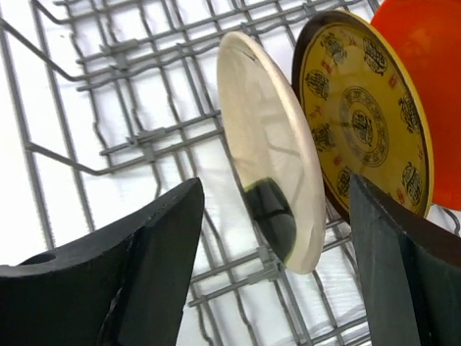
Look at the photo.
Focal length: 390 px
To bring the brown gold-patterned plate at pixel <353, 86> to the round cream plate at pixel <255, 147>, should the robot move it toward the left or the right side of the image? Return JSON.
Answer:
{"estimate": "left"}
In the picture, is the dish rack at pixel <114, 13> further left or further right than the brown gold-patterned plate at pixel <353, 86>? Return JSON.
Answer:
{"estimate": "left"}
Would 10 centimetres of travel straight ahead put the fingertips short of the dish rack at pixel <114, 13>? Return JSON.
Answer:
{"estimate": true}
